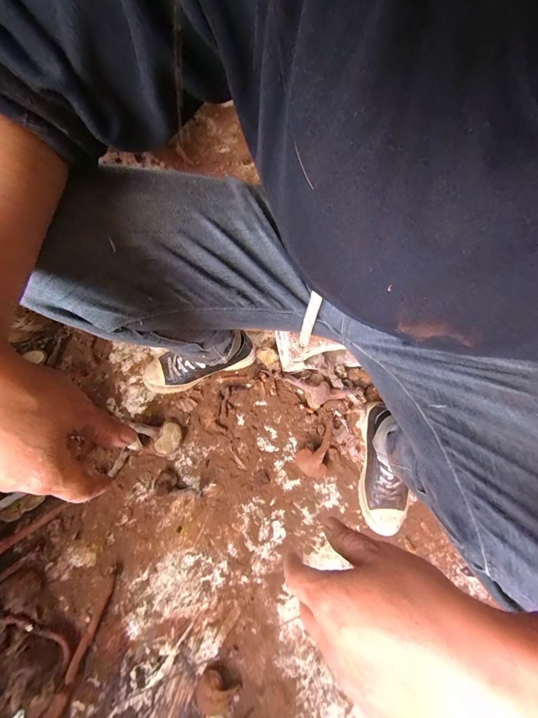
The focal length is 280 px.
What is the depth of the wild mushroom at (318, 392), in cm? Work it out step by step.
Edges: (283, 379), (351, 391)
Real span ≈ 14.1 cm
Apparent span = √((351 − 283)² + (391 − 379)²) = 69 px
Distance from the camera = focal length × real span / apparent span = 280 × 14.1 / 69 = 57.2 cm
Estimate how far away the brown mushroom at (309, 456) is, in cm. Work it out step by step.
Edges: (331, 416), (320, 478)
Real span ≈ 12.5 cm
Apparent span = √((331 − 320)² + (478 − 416)²) = 63 px
Distance from the camera = focal length × real span / apparent span = 280 × 12.5 / 63 = 55.6 cm
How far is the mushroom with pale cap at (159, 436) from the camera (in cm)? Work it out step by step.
Edges: (130, 444), (181, 444)
Real span ≈ 9.7 cm
Apparent span = 181 − 130 = 51 px
Distance from the camera = focal length × real span / apparent span = 280 × 9.7 / 51 = 53.3 cm
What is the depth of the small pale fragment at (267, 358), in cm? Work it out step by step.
Edges: (260, 348), (278, 370)
Real span ≈ 6.1 cm
Apparent span = √((278 − 260)² + (370 − 348)²) = 28 px
Distance from the camera = focal length × real span / apparent span = 280 × 6.1 / 28 = 61.0 cm
